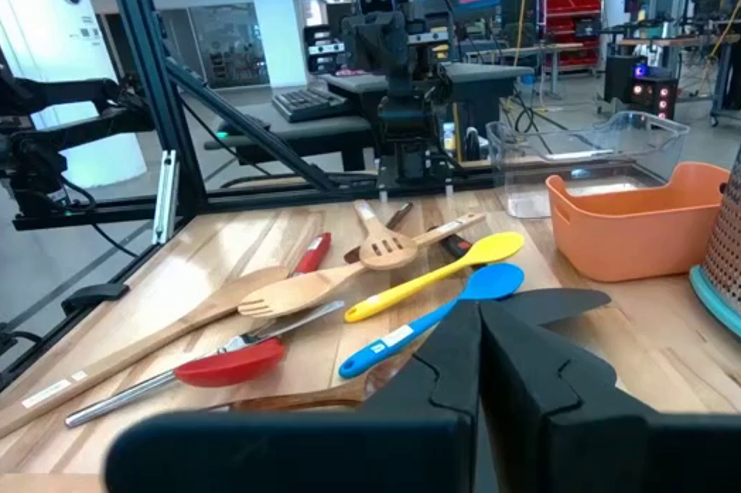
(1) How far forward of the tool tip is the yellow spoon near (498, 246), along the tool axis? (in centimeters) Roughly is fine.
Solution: 36 centimeters along the approach axis.
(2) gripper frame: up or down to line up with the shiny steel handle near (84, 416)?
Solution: You'd move down.
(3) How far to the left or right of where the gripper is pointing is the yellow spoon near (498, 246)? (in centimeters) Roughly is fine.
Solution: Should be 6 centimeters to the right.
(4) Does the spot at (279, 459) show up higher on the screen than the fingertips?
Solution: No.
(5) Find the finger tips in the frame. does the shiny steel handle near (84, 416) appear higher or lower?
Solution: The shiny steel handle near (84, 416) is lower in the frame.
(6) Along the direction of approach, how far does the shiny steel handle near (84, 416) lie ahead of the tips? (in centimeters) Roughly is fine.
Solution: Close to 17 centimeters.
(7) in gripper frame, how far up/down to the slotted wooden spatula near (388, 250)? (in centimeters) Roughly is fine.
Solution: Go 13 centimeters down.
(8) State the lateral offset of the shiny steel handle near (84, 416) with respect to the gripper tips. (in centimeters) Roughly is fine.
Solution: It's 27 centimeters to the left.
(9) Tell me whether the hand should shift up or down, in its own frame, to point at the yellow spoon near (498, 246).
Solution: Shift down.
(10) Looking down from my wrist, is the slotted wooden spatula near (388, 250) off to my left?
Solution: yes
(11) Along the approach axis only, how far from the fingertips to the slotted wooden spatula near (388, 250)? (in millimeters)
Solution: 360 millimeters ahead.
